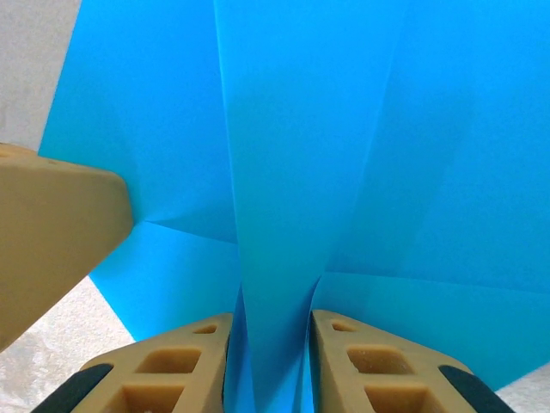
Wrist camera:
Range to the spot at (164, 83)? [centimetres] Approx. 8.4 cm
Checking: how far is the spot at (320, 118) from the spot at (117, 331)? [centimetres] Approx. 11.5 cm
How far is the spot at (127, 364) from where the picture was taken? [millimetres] Approx. 65 mm
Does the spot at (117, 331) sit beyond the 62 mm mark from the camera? Yes
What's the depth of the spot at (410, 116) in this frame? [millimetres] Approx. 83 mm
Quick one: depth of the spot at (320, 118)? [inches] Approx. 3.1 in
